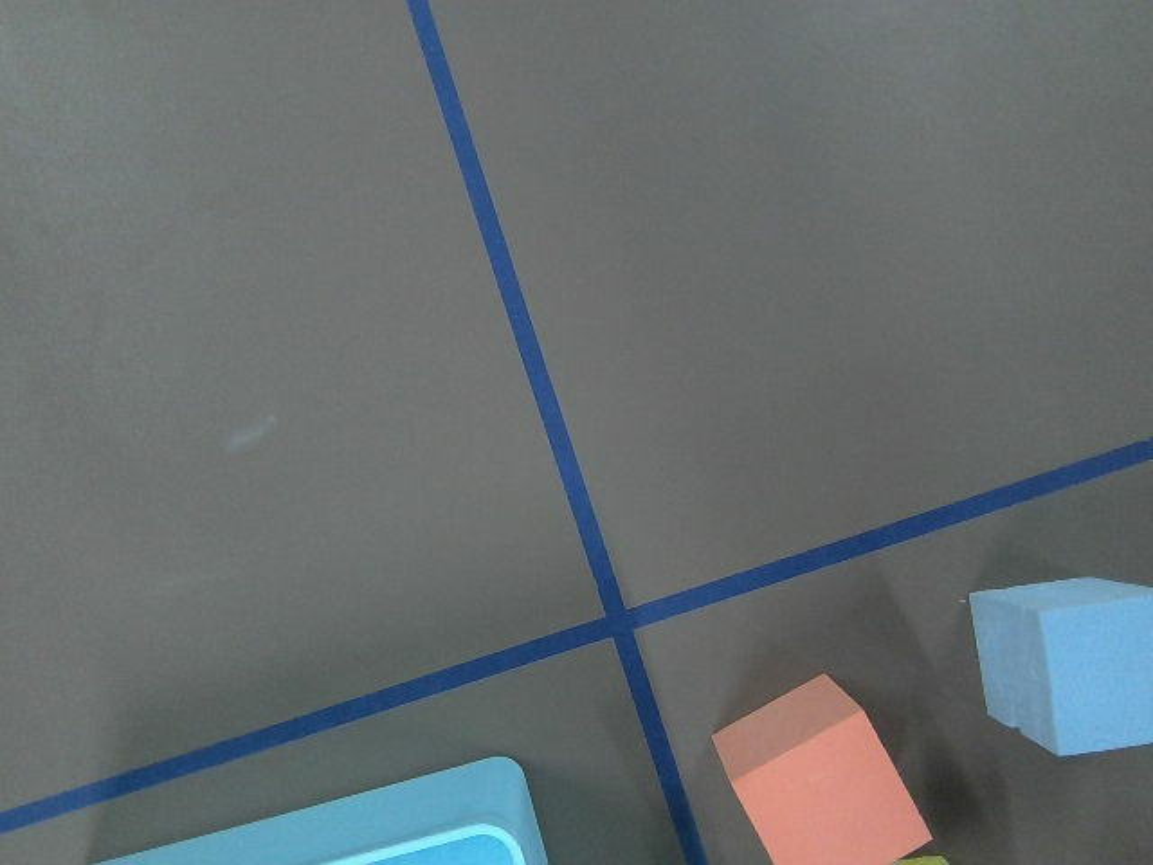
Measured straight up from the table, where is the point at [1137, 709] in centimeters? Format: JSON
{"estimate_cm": 6.7}
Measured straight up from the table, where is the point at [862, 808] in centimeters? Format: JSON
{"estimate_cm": 6.4}
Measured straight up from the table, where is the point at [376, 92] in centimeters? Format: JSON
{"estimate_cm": 0.0}
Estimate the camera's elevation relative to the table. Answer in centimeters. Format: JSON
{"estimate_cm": 39.8}
